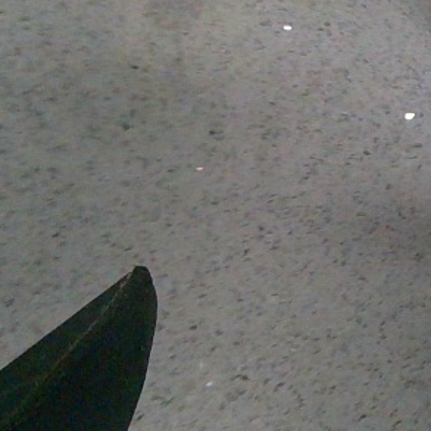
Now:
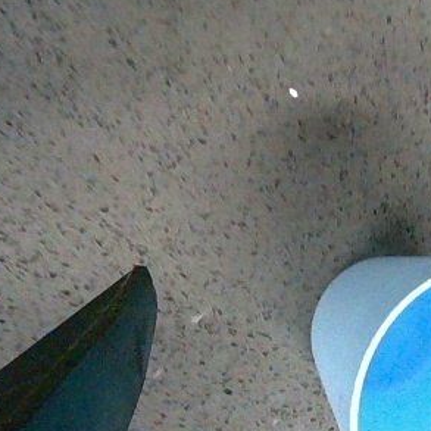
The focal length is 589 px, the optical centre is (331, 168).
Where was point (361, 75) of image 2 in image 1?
out of view
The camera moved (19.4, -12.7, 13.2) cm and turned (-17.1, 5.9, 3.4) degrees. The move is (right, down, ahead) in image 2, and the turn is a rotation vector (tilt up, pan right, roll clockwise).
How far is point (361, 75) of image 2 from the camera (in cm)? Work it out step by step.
Same point in image 1: out of view, so can't triangulate
Estimated depth ≈ 23.2 cm
